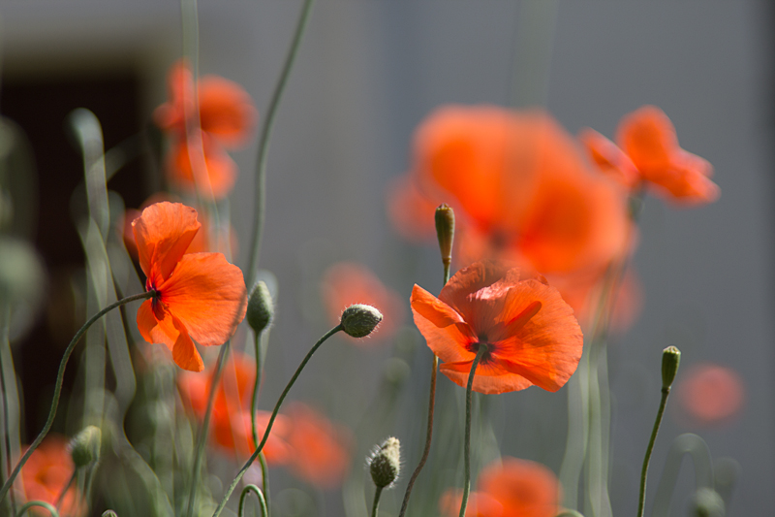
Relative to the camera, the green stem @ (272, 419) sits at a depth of 10.0 inches.
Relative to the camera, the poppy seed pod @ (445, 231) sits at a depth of 11.4 inches.
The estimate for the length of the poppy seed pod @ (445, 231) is 0.8 inches.
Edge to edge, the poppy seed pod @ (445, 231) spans 0.2 inches.
